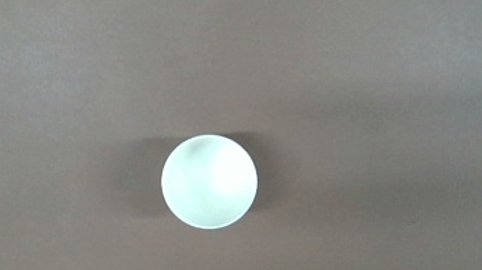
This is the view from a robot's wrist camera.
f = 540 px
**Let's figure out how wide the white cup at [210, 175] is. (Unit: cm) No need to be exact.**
Close to 8 centimetres.

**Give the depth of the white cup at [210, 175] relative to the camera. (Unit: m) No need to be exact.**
0.44 metres.

